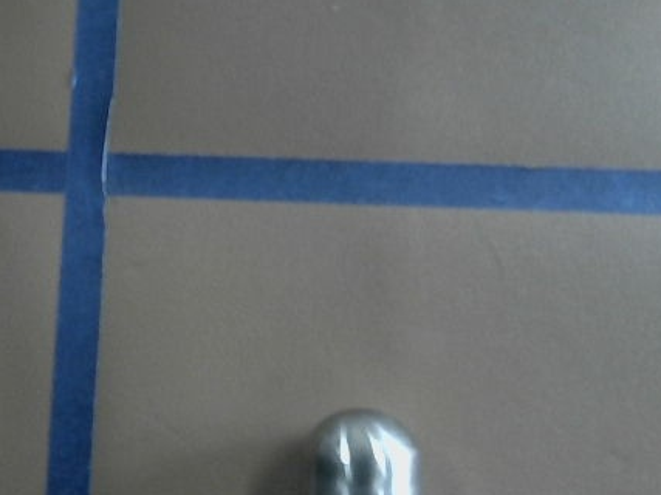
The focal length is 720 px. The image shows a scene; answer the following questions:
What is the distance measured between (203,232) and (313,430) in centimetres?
5.0

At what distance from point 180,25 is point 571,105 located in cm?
8.9

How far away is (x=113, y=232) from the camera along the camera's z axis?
160mm

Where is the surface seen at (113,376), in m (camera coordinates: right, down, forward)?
(-0.048, 0.029, 0.157)

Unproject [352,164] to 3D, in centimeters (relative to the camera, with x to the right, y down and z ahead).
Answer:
(0.5, -1.8, 16.1)

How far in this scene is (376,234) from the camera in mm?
160

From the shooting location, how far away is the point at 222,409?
156 millimetres

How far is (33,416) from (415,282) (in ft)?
0.294

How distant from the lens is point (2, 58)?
16.4 cm

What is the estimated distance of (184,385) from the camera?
15.7cm

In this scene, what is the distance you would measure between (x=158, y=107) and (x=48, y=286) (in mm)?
47

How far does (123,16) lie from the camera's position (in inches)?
6.51

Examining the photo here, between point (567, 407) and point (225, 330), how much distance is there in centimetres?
7.6

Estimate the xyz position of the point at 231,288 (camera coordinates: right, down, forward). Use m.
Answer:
(-0.022, 0.009, 0.159)

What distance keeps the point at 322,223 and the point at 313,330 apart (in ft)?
0.078

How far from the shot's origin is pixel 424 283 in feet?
0.520

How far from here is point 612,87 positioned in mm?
162

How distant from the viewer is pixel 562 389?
0.156 m
